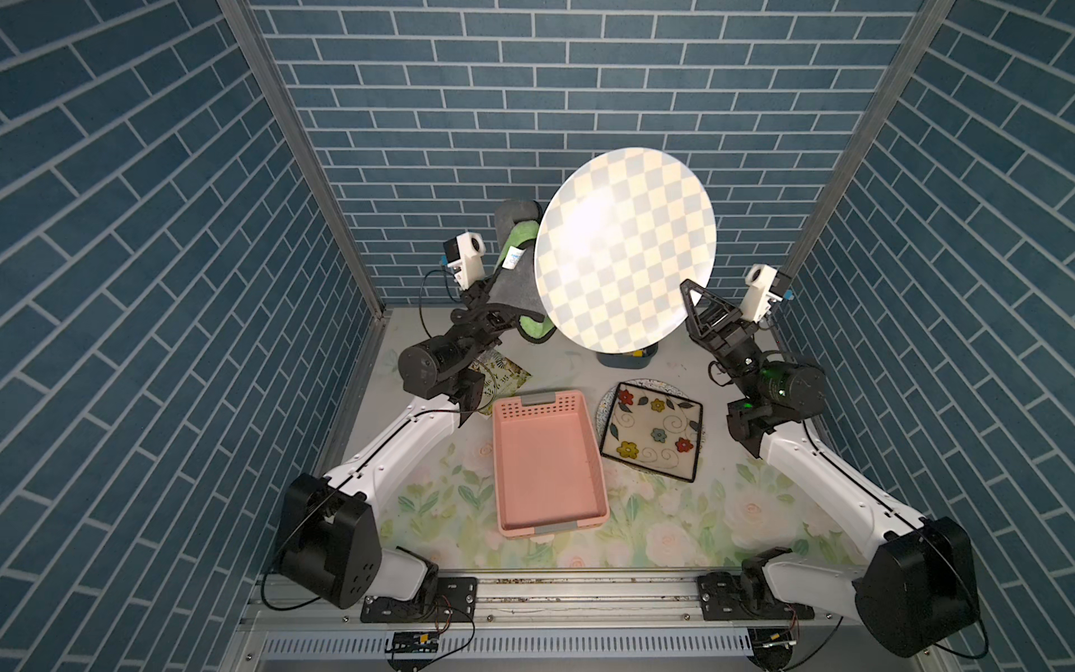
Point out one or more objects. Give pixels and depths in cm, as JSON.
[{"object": "square floral plate black rim", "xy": [659, 432], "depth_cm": 95.7}, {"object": "round colourful squiggle plate", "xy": [603, 410], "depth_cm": 100.1}]
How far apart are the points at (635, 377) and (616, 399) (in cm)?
9.6
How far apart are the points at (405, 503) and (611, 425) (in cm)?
47.6
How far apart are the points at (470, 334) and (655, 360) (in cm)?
67.6
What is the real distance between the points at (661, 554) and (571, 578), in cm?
18.2
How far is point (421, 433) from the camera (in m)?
0.518
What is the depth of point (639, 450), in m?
0.925
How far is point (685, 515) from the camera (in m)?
0.856
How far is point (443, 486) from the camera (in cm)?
88.7
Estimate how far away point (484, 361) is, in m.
1.098
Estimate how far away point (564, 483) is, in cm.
88.7
